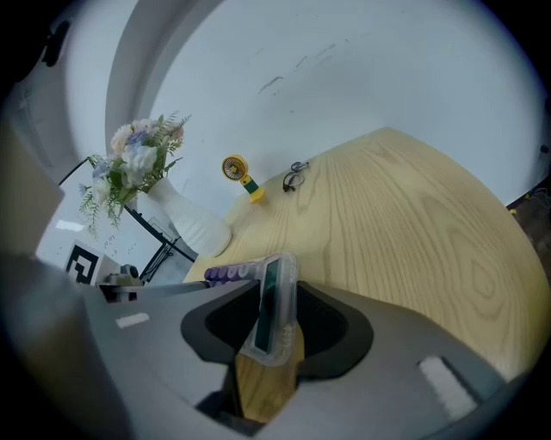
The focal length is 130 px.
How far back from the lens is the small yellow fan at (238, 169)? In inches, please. 13.6in.
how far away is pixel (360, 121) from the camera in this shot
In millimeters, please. 264mm.
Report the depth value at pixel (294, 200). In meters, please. 0.251m.
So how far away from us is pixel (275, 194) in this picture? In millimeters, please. 328mm.
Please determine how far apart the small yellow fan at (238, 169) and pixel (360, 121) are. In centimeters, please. 36.2cm.
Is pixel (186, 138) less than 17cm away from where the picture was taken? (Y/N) N.
